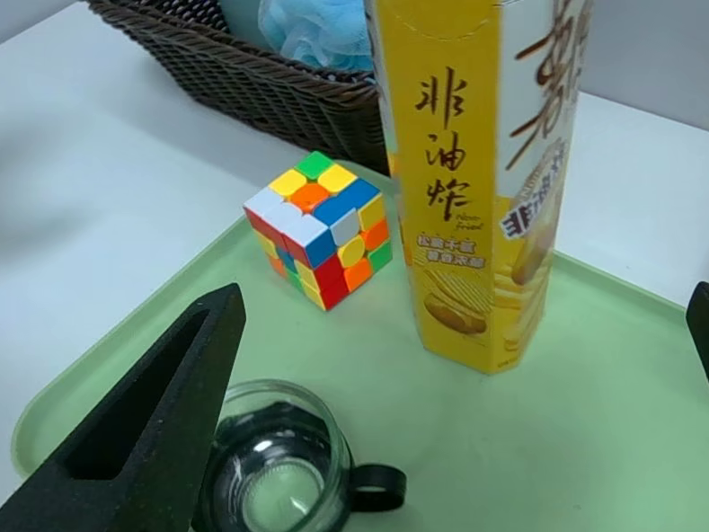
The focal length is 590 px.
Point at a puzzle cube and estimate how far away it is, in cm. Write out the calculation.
Pixel: (314, 214)
Edges: (282, 173), (365, 280)
Apparent size = √((365 - 282)² + (280 - 173)²) = 135 px
Real size ≈ 7.6 cm
Distance from the camera = focal length × real size / apparent size = 590 × 7.6 / 135 = 33.2 cm
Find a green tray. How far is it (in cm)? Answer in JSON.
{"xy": [574, 531], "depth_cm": 25.9}
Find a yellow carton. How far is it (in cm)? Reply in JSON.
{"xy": [478, 57], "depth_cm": 16.0}
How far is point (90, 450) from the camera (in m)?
0.084
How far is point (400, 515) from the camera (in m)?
0.270
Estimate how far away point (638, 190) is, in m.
0.378
